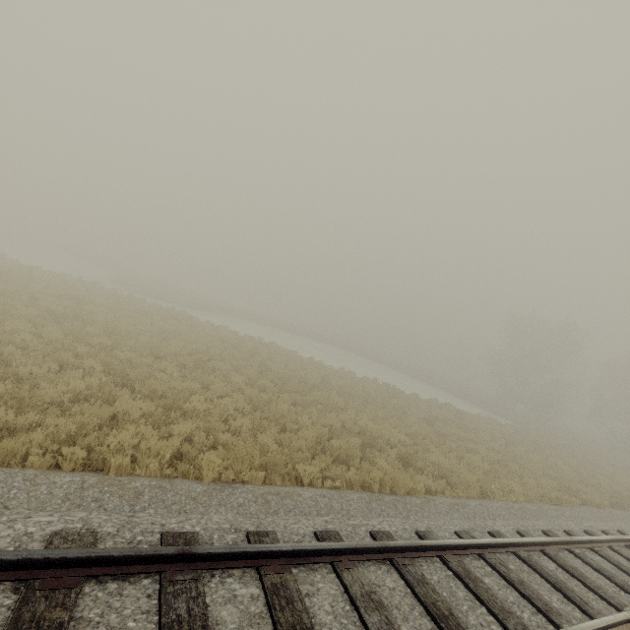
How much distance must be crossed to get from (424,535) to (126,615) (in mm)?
4747

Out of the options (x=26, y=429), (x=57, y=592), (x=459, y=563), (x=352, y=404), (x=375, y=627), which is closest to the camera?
(x=57, y=592)

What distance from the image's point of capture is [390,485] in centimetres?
778

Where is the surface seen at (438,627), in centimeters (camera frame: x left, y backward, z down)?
(-151, -385, 382)

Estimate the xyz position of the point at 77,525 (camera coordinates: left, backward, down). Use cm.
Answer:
(266, -353, 236)

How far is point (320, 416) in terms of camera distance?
464 inches

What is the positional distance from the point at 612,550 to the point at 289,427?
884 centimetres

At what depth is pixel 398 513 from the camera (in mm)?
6457

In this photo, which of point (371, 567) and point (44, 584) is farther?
point (371, 567)

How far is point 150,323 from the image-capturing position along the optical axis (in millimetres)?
17766

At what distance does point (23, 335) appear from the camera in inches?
346

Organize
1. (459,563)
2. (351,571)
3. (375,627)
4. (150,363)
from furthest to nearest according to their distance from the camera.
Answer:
(150,363), (459,563), (351,571), (375,627)

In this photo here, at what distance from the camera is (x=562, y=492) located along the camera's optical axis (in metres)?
11.8

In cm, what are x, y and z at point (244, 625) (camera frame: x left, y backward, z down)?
(69, -309, 305)

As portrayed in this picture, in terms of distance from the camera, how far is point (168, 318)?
21297mm

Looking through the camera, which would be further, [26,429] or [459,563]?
[26,429]

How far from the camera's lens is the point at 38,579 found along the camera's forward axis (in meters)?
2.81

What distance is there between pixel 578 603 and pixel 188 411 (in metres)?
8.49

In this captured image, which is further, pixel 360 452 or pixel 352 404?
pixel 352 404
